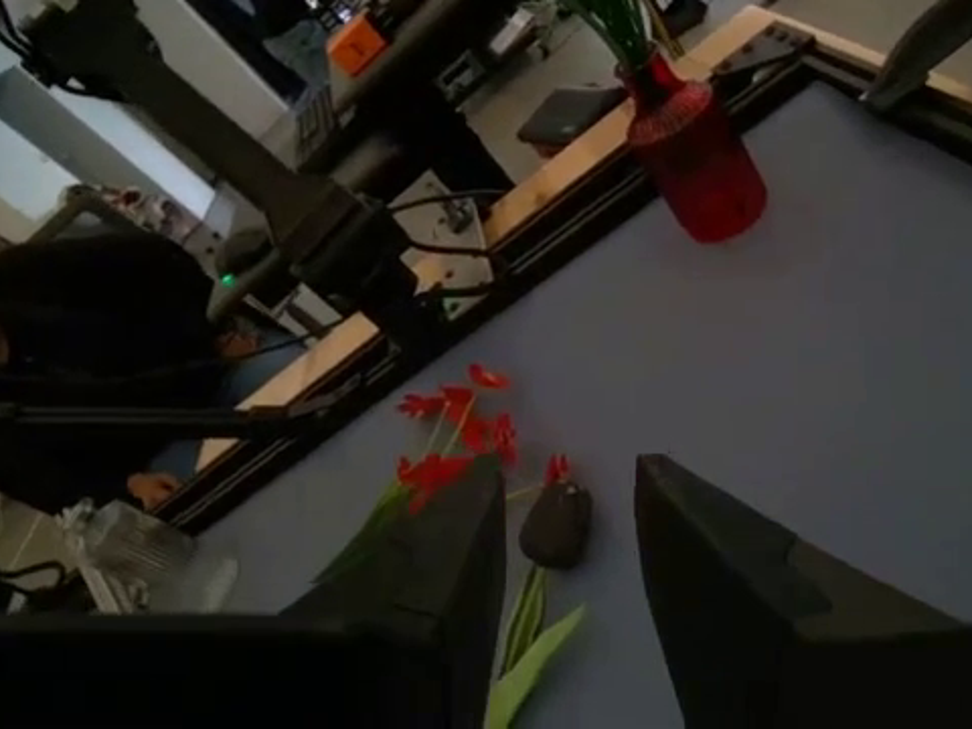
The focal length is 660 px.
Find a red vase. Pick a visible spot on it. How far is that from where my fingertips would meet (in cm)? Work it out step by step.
Where the fingertips would meet: at (575, 481), depth: about 10.9 cm
Red vase: at (689, 148), depth: about 39.2 cm
Forward = object depth - fingertip depth = 39.2 - 10.9 = 28.3 cm
Right of the fingertips: about 9.5 cm
Down from the fingertips: about -14.9 cm
Distance = sqrt(forward^2 + right^2 + down^2) = sqrt(28.3^2 + 9.5^2 + (-14.9)^2) = 33.4 cm
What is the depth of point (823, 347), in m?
0.33
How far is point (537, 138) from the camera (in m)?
1.99
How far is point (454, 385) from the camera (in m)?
0.52
